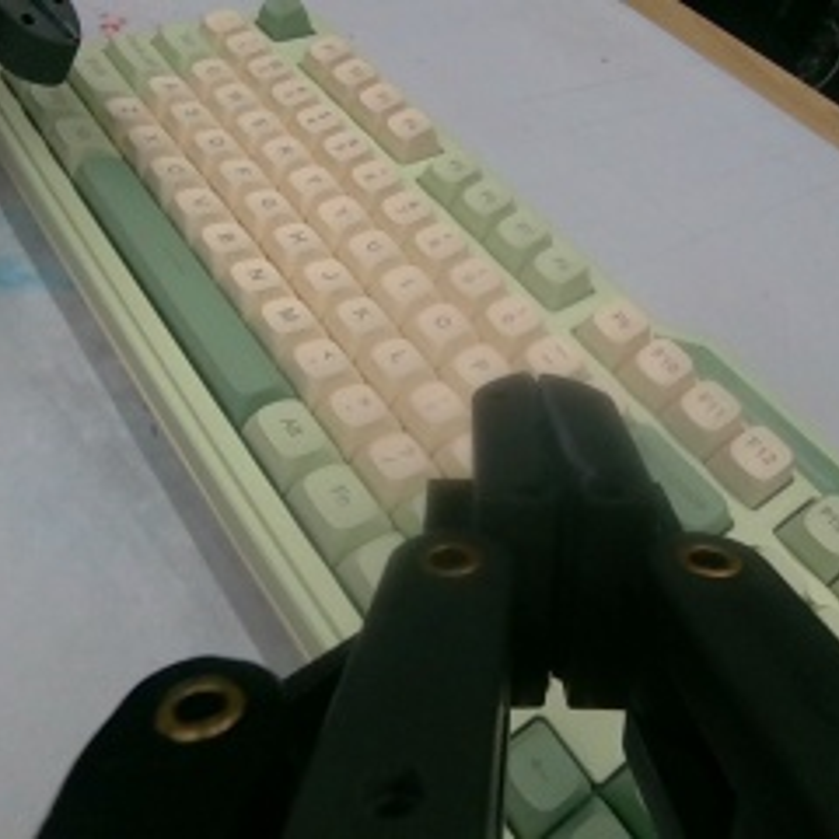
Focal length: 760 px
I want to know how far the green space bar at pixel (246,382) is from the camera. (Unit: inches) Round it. 8 in
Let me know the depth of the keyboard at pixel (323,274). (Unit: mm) 230 mm
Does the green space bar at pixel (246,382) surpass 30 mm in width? nope
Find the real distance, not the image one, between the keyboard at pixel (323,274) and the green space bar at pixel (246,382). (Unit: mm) 47 mm
